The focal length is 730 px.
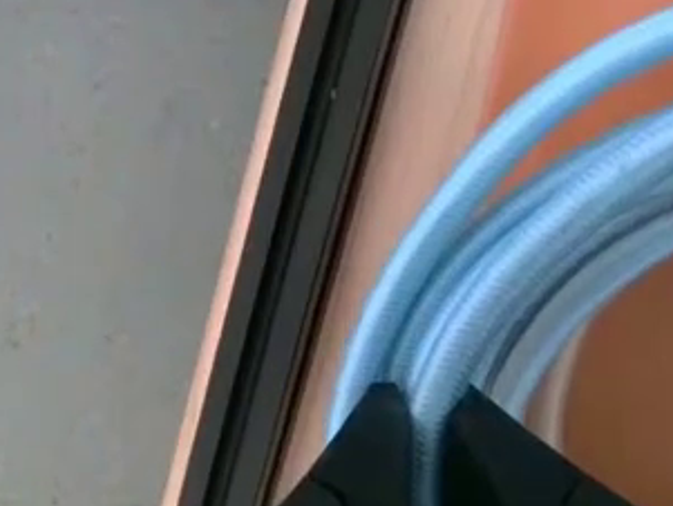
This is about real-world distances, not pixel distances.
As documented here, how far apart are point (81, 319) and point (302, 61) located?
100.8cm

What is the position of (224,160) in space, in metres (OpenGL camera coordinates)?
(-0.157, 0.130, -1.032)

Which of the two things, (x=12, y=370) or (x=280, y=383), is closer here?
(x=280, y=383)

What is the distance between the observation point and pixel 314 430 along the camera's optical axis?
187mm

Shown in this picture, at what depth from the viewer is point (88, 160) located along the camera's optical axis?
1080 millimetres

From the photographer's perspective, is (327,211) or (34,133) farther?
(34,133)

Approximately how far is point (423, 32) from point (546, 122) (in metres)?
0.089

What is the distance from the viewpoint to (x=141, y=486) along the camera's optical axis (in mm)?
1098

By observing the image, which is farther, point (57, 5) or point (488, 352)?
point (57, 5)

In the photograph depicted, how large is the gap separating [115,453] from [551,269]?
43.65 inches

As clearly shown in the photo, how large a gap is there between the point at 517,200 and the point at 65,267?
1093mm

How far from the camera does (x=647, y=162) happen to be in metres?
0.091

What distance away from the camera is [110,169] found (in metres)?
1.074

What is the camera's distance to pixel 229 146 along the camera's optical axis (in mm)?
1030

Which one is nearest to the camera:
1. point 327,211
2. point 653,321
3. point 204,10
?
point 653,321

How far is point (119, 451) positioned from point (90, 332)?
0.187 metres

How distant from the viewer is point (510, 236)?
0.308 feet

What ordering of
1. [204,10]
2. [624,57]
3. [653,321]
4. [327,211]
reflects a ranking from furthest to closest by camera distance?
[204,10] → [327,211] → [653,321] → [624,57]

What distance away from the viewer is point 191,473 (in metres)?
0.190

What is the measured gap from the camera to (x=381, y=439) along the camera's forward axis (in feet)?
0.271

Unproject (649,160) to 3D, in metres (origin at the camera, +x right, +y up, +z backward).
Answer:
(0.040, 0.012, -0.091)

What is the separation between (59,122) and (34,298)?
0.888 ft

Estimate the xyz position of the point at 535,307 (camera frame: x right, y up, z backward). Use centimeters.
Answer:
(2.9, -0.8, -10.5)
